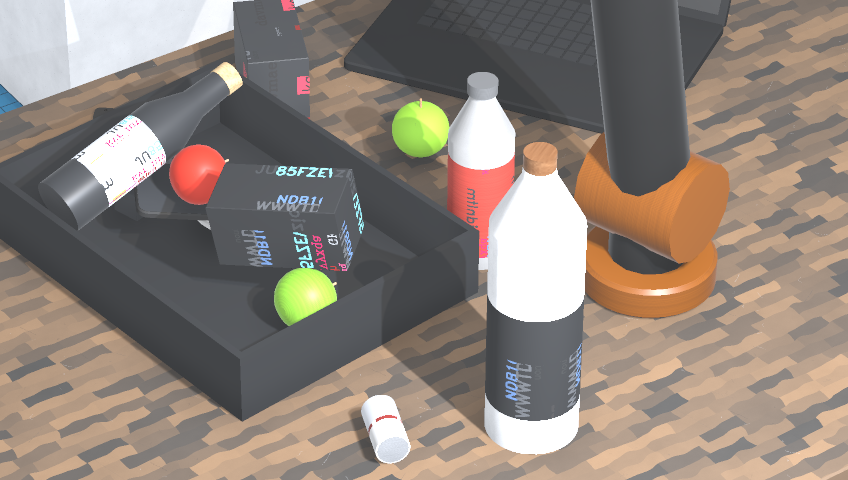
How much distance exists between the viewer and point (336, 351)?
3.135 metres

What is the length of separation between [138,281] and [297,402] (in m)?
0.191

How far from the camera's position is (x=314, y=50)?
3.591 meters

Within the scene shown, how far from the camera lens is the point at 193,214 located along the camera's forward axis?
3.264m

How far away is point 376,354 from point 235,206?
0.196m

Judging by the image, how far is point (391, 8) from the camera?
3.638m

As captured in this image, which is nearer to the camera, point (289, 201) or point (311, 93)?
point (289, 201)

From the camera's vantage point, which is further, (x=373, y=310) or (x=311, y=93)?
(x=311, y=93)

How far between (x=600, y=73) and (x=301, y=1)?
176.9 cm

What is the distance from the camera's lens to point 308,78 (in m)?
3.453

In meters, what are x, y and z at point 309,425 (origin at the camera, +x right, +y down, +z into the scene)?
(-0.107, 0.173, 3.082)

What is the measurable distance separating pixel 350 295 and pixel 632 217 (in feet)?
0.927

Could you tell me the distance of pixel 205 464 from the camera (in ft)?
9.960

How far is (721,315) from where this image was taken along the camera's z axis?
3219mm

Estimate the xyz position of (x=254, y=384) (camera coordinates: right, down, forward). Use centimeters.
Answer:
(-15.8, 13.5, 307.2)

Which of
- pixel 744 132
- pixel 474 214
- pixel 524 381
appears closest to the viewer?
pixel 524 381

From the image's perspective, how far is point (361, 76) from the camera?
11.650 ft
